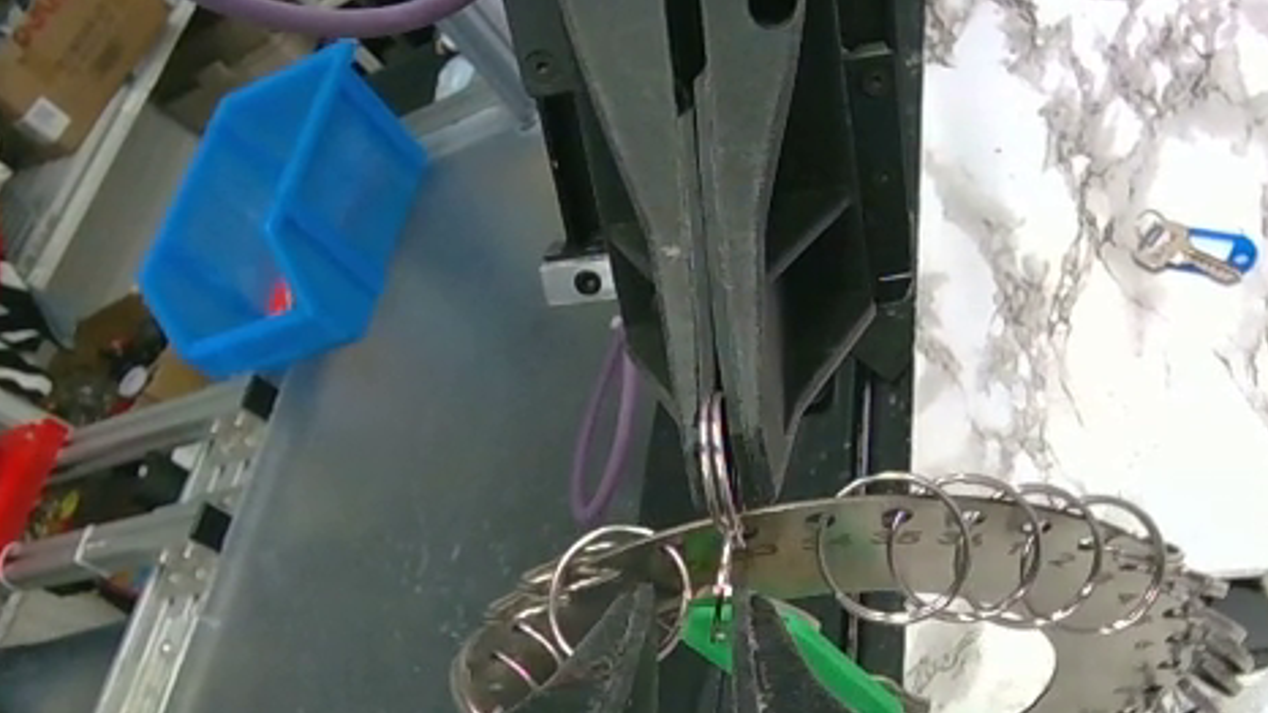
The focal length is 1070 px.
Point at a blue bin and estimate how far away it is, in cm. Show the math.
Location: (246, 317)
Edges: (217, 375), (357, 77)
Apparent span = √((357 − 217)² + (375 − 77)²) = 329 px
Physical span ≈ 26.2 cm
Distance = focal length × physical span ÷ apparent span = 1070 × 26.2 ÷ 329 = 85.2 cm
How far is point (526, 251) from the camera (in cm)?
77.6
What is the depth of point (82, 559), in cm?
83.6
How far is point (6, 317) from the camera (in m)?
1.827
